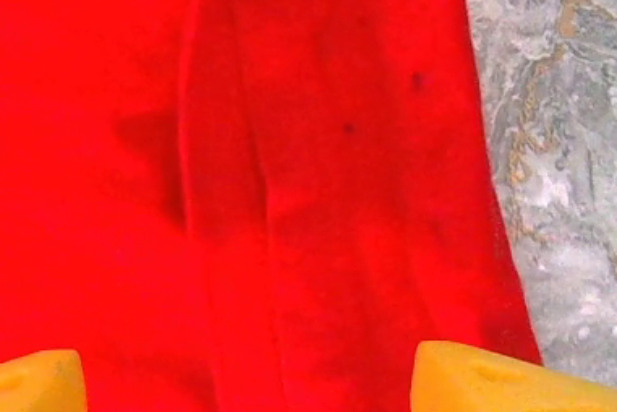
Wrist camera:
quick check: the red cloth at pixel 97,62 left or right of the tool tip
left
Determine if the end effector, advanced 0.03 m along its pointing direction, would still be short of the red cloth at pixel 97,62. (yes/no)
yes
